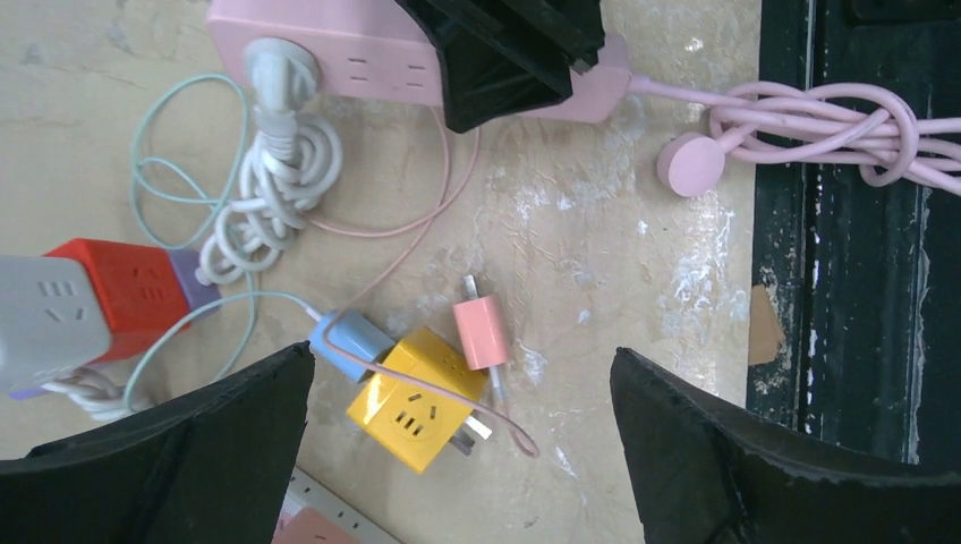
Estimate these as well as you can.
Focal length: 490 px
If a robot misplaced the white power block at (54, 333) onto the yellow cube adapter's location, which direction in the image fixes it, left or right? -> Left
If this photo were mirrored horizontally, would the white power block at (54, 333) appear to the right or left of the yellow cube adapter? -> Right
